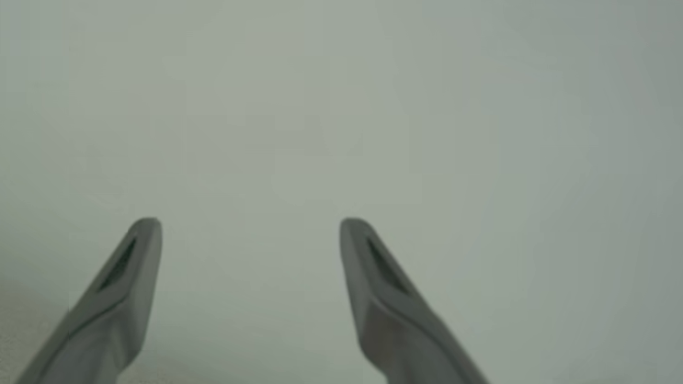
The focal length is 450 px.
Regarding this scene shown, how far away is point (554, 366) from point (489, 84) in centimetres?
33.5

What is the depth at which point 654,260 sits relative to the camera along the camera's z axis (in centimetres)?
55.3

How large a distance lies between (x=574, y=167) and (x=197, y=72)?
41.7 centimetres

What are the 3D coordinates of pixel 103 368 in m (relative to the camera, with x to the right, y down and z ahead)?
(-0.040, 0.031, 0.070)

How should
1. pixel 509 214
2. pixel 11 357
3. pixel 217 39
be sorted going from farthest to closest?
pixel 509 214 → pixel 217 39 → pixel 11 357

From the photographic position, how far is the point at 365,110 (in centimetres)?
50.9

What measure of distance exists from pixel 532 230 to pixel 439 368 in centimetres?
50.6

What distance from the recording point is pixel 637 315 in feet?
1.857

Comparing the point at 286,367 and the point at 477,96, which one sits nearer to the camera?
the point at 477,96

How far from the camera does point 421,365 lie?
0.075 metres

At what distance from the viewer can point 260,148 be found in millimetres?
511

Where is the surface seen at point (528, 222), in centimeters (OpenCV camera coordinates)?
(19.9, 3.4, 54.1)

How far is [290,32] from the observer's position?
49.0 cm

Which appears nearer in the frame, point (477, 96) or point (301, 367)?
point (477, 96)

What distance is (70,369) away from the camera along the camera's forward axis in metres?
0.064

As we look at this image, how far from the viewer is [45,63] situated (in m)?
0.480

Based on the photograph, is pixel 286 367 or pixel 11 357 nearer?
pixel 11 357

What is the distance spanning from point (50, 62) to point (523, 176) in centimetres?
55.2

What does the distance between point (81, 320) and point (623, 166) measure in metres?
0.570

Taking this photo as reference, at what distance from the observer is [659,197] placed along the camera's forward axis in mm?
540

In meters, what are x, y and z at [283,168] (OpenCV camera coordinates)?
(-0.066, -0.027, 0.517)

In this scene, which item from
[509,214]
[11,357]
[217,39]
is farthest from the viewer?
[509,214]

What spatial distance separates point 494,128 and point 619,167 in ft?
0.442
